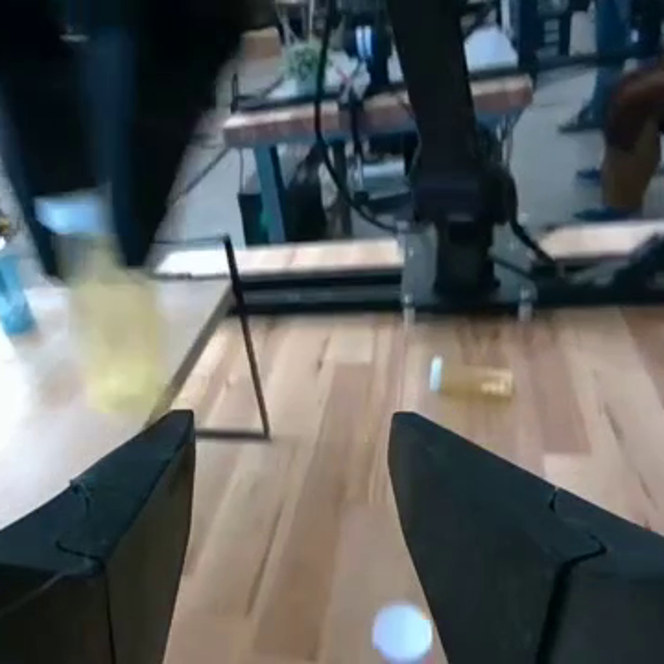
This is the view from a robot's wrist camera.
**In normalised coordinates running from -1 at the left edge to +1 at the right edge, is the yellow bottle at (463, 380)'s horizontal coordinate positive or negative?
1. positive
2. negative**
1

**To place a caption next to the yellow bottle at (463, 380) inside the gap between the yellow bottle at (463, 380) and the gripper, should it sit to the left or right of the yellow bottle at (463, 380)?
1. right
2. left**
2

